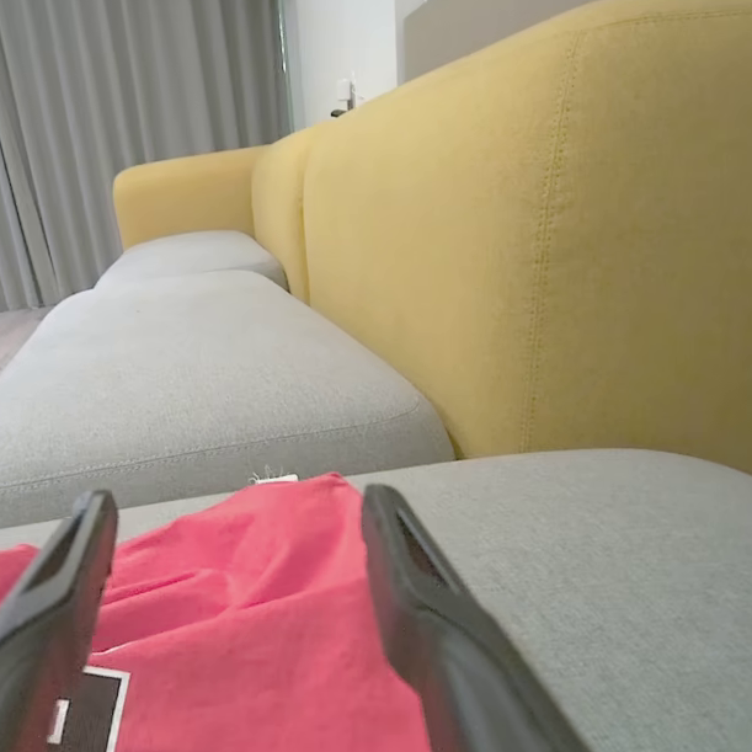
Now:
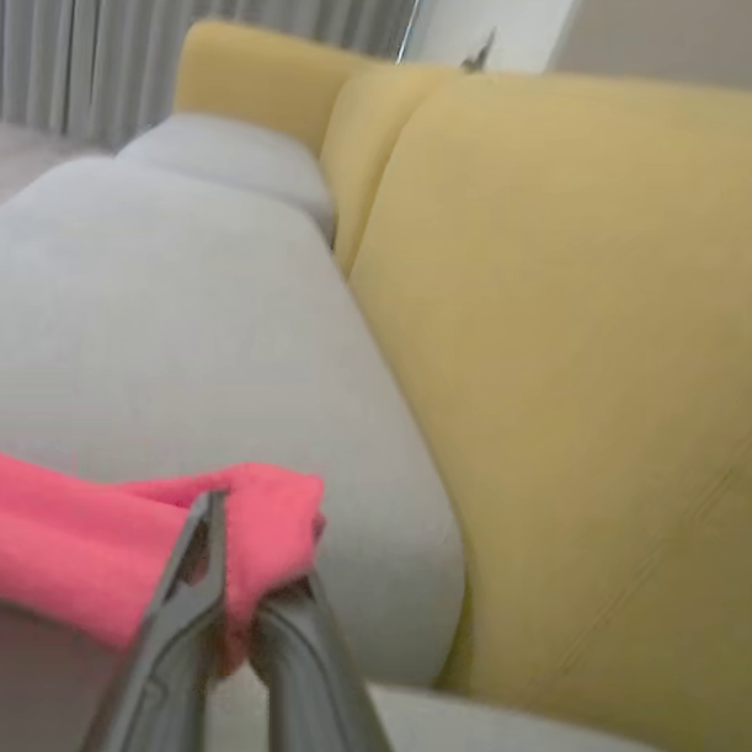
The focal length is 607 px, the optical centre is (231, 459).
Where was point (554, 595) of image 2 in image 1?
[496, 399]
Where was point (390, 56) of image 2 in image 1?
[282, 137]
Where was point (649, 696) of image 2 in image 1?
[592, 437]
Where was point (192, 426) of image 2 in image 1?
[211, 395]
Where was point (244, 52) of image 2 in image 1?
[163, 182]
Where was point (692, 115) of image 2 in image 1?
[455, 72]
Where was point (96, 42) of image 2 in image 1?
[42, 223]
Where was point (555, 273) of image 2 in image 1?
[418, 207]
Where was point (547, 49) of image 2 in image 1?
[392, 75]
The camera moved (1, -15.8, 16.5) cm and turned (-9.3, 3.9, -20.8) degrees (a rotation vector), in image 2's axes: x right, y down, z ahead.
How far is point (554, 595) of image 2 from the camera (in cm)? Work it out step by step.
In image 1: (496, 399)
Lens distortion: small
Corrected for the turn = (496, 399) rotated by (9.3, -3.9, 20.8) degrees = (474, 393)
Disparity in y = 393 - 595 = -202 px
Pixels from centre = 393 - 459 = -66 px
Depth = (focal length * move down - pixels from centre * move ahead) / disparity = (607 * (-15.8) - (-66) * 16.5) / (-202) = (-9590.6 - (-1089)) / (-202) = -8501.6 / (-202) = 42.1 cm
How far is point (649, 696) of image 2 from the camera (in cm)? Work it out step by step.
In image 1: (592, 437)
Lens distortion: too large to triangulate
Depth by eye ≈ 40.3 cm
